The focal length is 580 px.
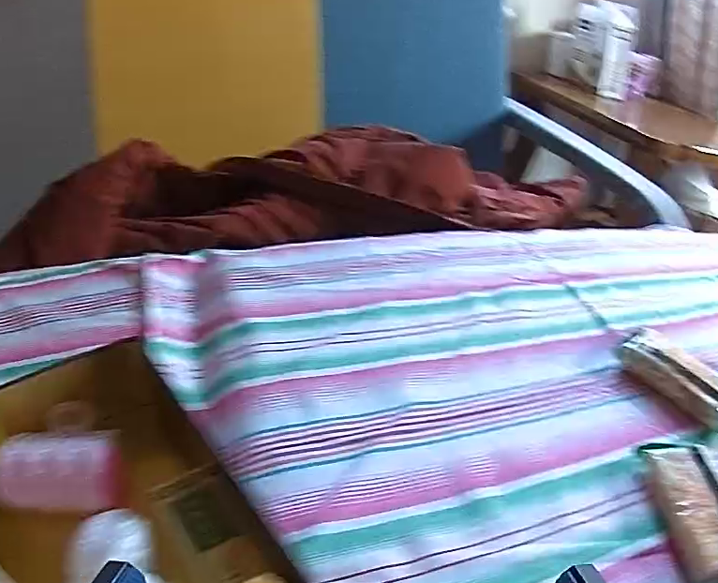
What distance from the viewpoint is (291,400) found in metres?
0.341

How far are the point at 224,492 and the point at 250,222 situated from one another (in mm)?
376

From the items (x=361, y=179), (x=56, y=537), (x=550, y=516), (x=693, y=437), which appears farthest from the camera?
(x=361, y=179)

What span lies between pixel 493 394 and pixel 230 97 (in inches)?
29.57

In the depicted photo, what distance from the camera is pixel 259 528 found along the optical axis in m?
0.214

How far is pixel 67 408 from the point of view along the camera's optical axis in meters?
0.287

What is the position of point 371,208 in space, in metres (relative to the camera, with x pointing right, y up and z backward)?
(0.013, 0.087, -0.601)

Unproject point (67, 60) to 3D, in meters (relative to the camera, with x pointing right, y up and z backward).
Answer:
(-0.469, 0.407, -0.818)

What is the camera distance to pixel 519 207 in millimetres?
678

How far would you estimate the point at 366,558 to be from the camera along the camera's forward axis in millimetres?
251

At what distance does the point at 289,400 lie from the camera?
0.341m

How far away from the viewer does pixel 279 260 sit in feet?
1.601

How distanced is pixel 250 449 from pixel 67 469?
0.103 meters

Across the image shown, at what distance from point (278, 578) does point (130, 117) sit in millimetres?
870

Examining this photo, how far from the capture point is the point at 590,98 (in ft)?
3.935

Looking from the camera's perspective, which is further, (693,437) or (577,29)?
(577,29)

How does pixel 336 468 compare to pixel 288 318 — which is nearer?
pixel 336 468
